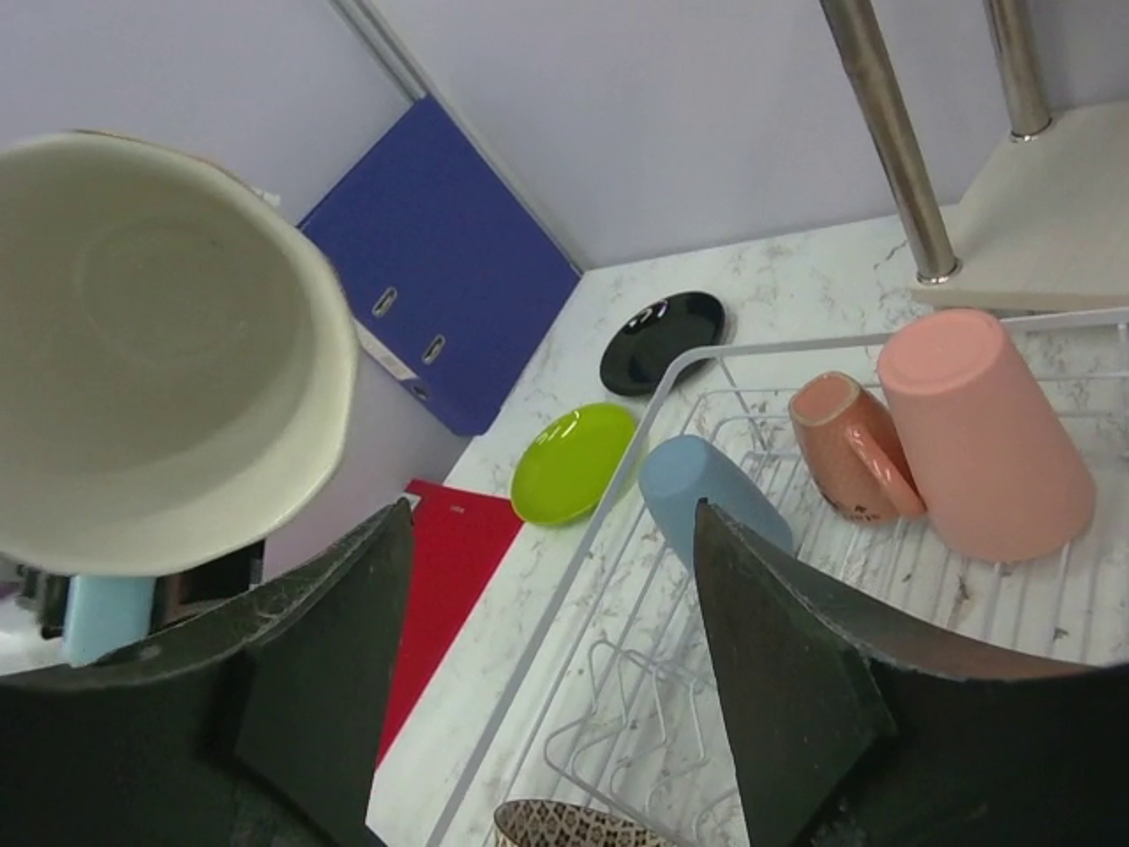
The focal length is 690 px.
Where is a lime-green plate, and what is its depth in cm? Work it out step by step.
Position in the image: (567, 468)
Opposite edges: (539, 522), (599, 402)
Size in pixels = √((599 − 539)² + (522 − 402)²) = 134 px
Real size ≈ 14.2 cm
Depth = focal length × real size ÷ size in pixels = 690 × 14.2 ÷ 134 = 73.1 cm
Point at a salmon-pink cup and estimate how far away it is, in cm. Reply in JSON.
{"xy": [1001, 475], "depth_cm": 34.8}
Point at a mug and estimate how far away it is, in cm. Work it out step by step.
Position in the image: (849, 442)
Opposite edges: (824, 375), (877, 521)
Size in pixels = √((877 − 824)² + (521 − 375)²) = 155 px
Real size ≈ 10.0 cm
Depth = focal length × real size ÷ size in pixels = 690 × 10.0 ÷ 155 = 44.5 cm
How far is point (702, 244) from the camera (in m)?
0.846
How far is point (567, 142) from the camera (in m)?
0.824
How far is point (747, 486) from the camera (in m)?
0.449
